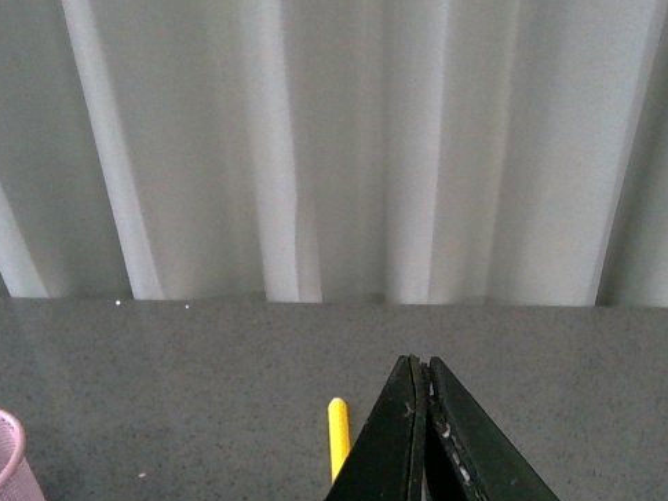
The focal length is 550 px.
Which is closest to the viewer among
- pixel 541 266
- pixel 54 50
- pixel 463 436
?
pixel 463 436

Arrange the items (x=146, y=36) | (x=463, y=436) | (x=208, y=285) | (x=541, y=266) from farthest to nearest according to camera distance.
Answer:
1. (x=208, y=285)
2. (x=541, y=266)
3. (x=146, y=36)
4. (x=463, y=436)

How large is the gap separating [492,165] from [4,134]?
0.497 meters

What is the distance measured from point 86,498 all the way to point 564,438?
378mm

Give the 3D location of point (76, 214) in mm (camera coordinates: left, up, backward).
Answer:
(300, 43, -653)

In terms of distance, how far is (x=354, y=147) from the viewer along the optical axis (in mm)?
578

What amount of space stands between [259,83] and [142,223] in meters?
0.197

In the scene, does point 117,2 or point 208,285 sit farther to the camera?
point 208,285

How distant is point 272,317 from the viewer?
0.614 metres

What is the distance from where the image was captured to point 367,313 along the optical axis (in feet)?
2.014

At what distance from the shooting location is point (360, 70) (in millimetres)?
541

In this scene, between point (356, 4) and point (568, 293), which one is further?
point (568, 293)

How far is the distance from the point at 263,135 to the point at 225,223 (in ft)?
0.498

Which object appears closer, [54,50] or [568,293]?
[54,50]

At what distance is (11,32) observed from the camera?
529 millimetres

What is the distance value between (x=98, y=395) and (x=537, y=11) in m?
0.535

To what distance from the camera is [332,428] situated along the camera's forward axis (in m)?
0.452

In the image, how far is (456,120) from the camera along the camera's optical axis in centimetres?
52.4

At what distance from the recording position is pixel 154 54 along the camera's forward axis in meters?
0.515

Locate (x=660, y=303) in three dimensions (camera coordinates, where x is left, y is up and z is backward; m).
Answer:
(-0.378, -0.061, -0.613)

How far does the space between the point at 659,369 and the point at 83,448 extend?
52.6 cm

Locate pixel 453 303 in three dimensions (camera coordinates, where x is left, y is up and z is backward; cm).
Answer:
(-14.4, -6.3, -65.1)

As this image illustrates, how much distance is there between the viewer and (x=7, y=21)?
1.719ft
